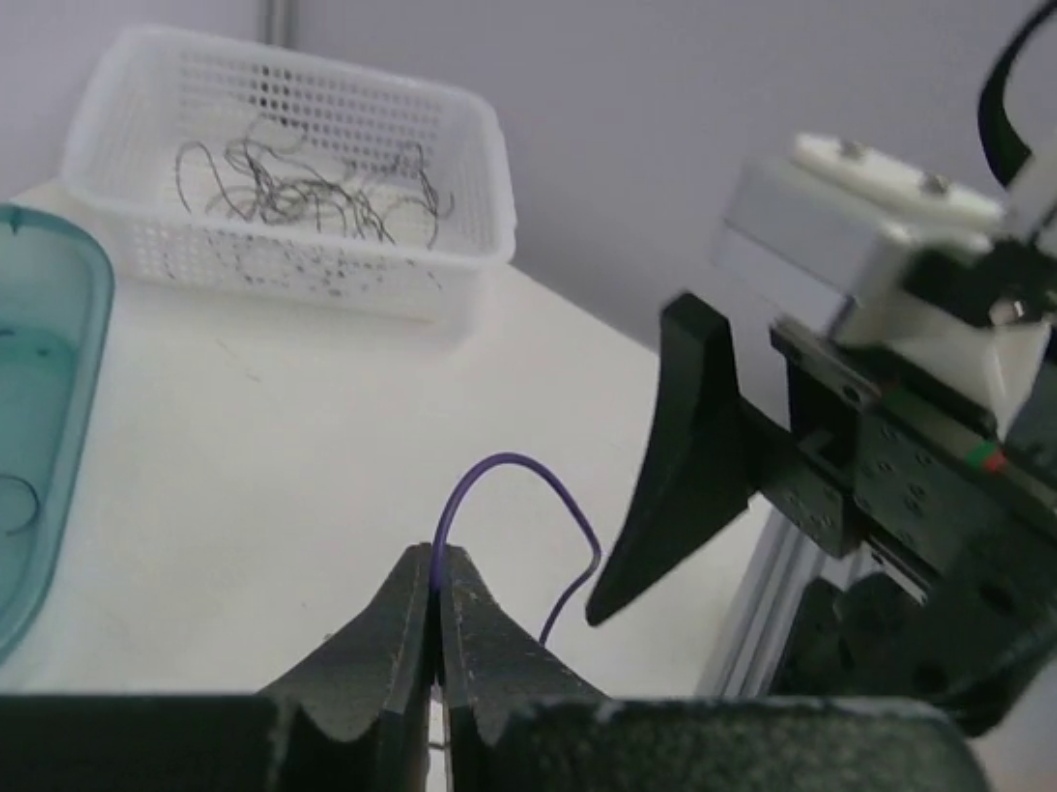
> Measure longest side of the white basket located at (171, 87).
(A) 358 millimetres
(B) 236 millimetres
A
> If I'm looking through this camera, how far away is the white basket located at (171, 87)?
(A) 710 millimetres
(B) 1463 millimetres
A
